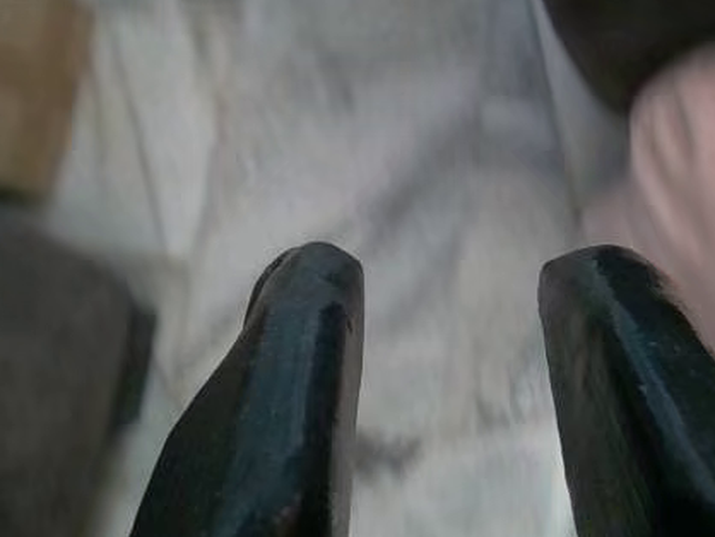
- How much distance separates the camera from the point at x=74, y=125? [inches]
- 33.0 inches
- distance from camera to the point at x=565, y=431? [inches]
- 3.6 inches
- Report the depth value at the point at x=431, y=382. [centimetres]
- 68.3 centimetres
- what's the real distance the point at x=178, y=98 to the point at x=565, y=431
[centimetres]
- 81.4 centimetres
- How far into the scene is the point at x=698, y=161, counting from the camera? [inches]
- 14.1 inches
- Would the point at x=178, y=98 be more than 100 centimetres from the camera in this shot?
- No
